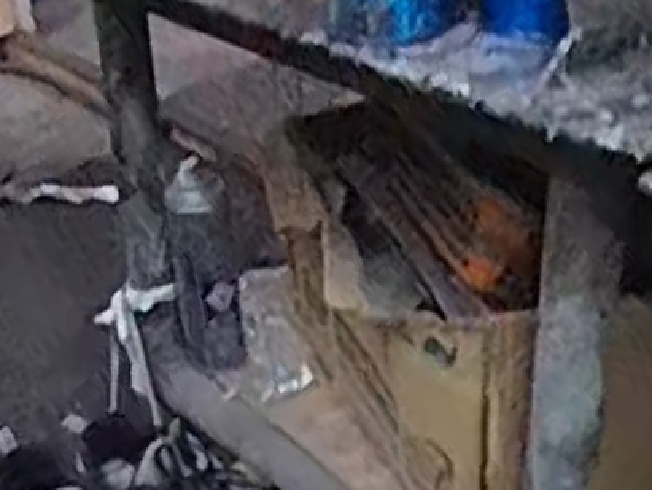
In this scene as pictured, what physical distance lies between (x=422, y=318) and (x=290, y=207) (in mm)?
230

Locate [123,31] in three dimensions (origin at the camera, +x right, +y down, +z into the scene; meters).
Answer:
(-0.151, -0.159, 0.927)

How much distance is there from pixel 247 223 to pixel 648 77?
0.482 metres

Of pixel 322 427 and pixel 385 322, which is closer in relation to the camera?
pixel 385 322

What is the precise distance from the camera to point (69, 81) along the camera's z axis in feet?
7.126

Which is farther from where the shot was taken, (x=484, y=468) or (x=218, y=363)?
(x=218, y=363)

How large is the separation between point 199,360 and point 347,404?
0.135 metres

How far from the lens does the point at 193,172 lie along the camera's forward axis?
101.3 centimetres

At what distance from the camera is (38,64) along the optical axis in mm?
2087

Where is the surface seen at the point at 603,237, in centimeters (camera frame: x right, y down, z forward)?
(14.7, -0.4, 69.1)

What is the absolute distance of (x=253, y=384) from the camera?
3.522ft

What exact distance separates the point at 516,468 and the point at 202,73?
3.925 feet

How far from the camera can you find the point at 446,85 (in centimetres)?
63.4

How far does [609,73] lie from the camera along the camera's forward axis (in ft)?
2.008

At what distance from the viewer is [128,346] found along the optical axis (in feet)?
3.538

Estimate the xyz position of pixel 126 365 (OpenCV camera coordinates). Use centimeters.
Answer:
(-17.5, 10.5, 108.9)

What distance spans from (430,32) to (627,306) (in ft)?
0.784

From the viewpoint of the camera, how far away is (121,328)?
1.068 m

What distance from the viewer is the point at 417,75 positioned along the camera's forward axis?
2.109ft

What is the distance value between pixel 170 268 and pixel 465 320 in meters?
0.325
